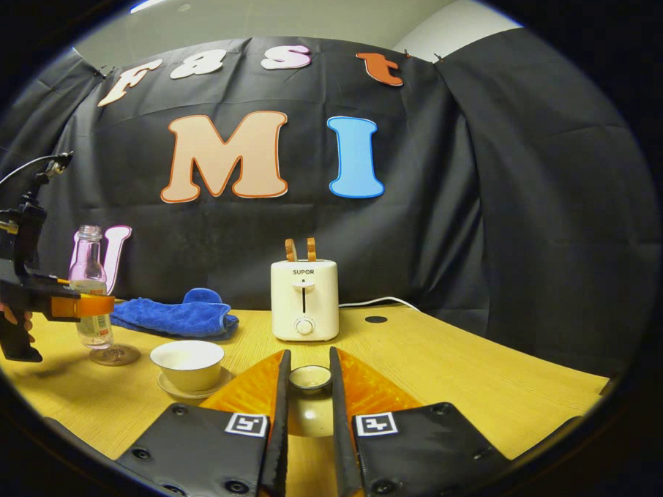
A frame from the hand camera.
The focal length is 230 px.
* **the white toaster real width:** 4.9 in
* **distance from camera to the white toaster:** 16.3 in
